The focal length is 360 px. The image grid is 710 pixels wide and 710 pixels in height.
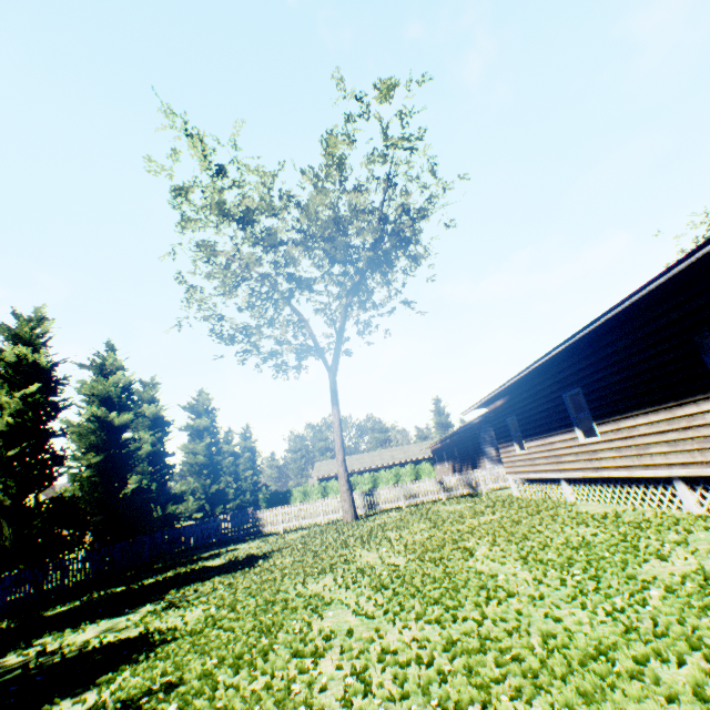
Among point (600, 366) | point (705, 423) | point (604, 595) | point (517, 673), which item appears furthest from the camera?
point (600, 366)

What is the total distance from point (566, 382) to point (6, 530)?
20407mm

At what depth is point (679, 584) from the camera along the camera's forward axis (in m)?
4.56

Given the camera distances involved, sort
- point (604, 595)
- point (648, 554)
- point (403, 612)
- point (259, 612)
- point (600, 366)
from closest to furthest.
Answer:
point (604, 595), point (403, 612), point (648, 554), point (259, 612), point (600, 366)

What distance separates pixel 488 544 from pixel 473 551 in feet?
2.31

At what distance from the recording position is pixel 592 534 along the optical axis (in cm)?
770

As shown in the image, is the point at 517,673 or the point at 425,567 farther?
the point at 425,567

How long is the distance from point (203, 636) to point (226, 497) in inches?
1210

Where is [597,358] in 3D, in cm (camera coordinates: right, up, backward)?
(669, -11, -980)

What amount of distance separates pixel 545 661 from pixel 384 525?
1221 centimetres

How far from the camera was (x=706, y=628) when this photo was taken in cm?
356

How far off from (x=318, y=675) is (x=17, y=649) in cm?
720

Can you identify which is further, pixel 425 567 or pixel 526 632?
pixel 425 567

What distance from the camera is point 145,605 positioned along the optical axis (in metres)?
9.05

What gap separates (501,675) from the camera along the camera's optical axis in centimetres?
341

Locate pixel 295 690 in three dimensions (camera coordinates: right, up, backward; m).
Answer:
(-0.65, -3.66, -3.87)

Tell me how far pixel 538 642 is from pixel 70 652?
8.00m

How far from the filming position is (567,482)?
41.0ft

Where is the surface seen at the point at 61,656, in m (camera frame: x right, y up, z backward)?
(-5.23, -5.37, -6.33)

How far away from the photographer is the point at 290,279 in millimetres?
22156

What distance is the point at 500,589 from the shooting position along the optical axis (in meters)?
5.72

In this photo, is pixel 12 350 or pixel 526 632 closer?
pixel 526 632

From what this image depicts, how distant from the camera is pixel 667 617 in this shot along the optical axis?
13.1ft
